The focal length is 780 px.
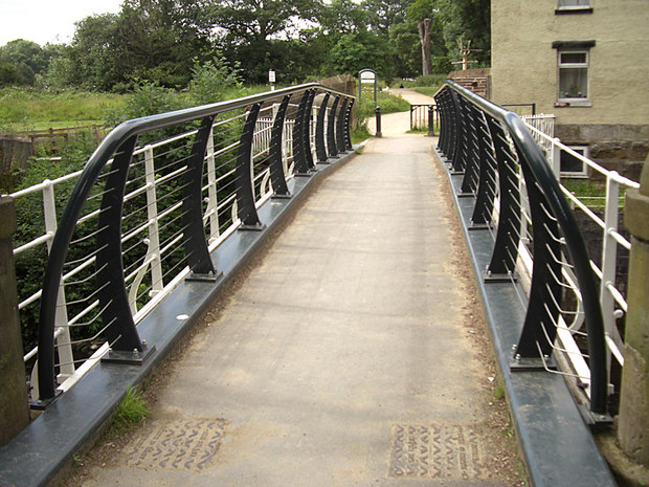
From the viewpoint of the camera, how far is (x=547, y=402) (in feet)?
11.4

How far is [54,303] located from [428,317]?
249cm

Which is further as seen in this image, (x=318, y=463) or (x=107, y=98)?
(x=107, y=98)

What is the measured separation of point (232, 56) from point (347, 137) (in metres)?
50.3

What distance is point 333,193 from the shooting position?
971cm

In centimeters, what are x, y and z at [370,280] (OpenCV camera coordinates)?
(35, 28, 595)

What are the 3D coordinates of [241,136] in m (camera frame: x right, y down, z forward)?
(-0.70, -0.90, 6.64)

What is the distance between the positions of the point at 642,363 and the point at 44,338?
2509 millimetres

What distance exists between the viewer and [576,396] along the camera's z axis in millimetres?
3595

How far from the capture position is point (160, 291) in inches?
204

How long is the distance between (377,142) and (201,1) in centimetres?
4947

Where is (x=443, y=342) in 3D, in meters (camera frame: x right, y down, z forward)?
(0.71, 0.60, 4.70)

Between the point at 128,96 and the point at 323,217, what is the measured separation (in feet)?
24.4

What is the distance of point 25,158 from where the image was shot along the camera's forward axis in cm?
2273

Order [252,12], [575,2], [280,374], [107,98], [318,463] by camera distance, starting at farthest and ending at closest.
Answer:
[252,12], [107,98], [575,2], [280,374], [318,463]

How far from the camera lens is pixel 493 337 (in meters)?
4.38

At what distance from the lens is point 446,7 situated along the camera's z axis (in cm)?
4592

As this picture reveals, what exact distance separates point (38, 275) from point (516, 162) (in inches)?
358

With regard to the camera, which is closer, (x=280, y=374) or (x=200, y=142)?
(x=280, y=374)

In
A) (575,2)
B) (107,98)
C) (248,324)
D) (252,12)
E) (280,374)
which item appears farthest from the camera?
(252,12)

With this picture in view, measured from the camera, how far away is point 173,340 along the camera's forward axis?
15.0 feet

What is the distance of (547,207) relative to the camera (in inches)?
150

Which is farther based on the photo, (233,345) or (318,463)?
(233,345)
